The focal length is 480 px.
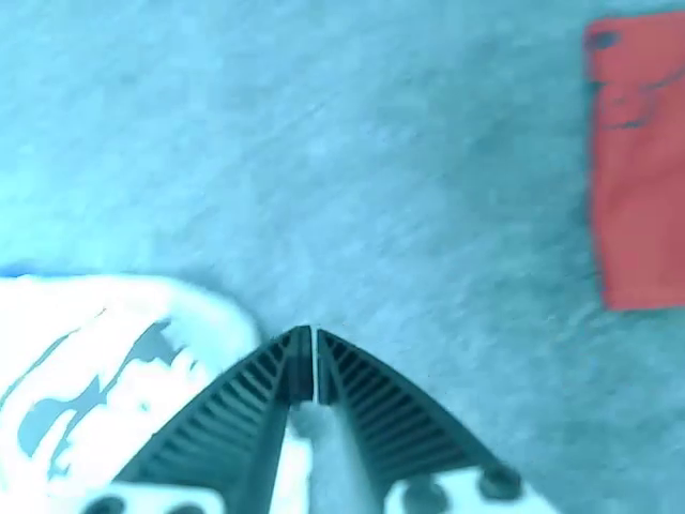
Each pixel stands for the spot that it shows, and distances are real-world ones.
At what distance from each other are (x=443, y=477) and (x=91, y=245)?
27.5 cm

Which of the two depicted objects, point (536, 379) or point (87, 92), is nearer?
point (536, 379)

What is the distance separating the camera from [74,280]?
0.968 ft

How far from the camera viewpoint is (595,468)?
26.2 centimetres

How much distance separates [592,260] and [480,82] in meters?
0.114

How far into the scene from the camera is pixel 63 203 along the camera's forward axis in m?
0.295

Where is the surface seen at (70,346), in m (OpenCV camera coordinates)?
(-0.147, 0.048, 0.263)

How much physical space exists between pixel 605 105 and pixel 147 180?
0.854ft

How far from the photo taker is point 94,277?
29.3cm

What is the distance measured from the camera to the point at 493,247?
0.266m

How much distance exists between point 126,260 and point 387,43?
0.198 m

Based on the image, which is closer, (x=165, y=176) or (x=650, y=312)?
(x=650, y=312)

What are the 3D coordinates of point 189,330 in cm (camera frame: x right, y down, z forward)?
(-7.7, 3.7, 24.7)

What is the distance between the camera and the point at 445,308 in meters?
0.270

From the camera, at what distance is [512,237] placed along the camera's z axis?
265mm

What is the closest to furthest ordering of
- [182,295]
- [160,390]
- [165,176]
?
[160,390] < [182,295] < [165,176]

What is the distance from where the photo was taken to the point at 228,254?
283 millimetres

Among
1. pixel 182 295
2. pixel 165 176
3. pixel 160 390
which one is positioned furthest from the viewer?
pixel 165 176

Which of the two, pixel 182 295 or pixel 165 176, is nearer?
pixel 182 295

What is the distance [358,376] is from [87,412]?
0.621 feet

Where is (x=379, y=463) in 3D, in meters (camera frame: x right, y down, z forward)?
(0.007, 0.037, 0.087)

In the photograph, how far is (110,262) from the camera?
0.292 meters

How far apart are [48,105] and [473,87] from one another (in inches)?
9.95
